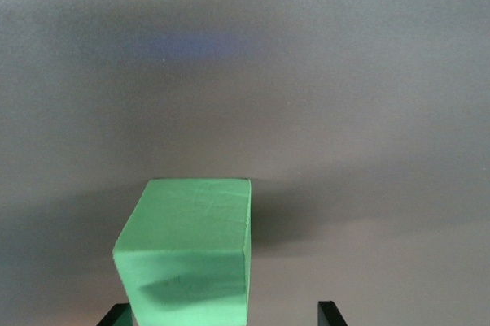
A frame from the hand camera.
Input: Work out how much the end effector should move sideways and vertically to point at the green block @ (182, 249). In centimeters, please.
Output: 1.7cm to the left; 3.8cm up.
